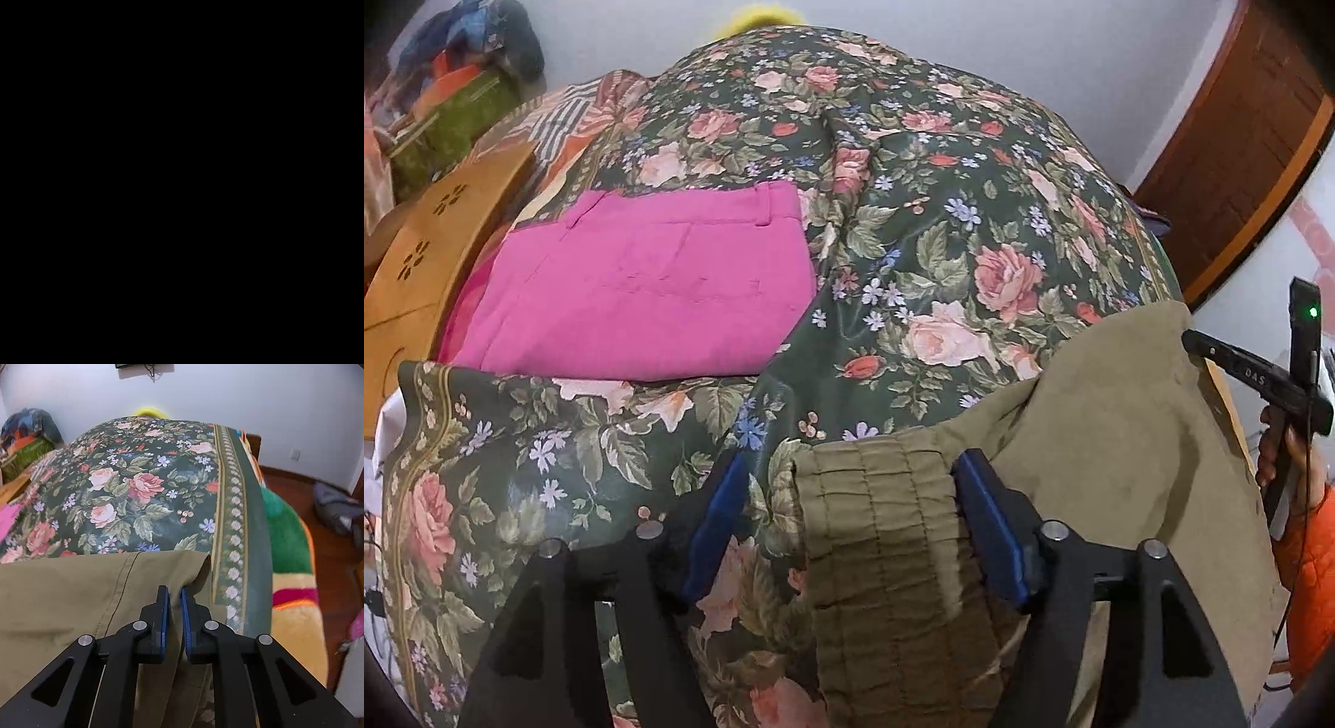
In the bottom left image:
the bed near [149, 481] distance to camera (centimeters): 22
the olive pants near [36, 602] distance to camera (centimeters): 11
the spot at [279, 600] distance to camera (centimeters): 16
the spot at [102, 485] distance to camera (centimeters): 21
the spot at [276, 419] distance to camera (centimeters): 95
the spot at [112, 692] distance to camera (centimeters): 4
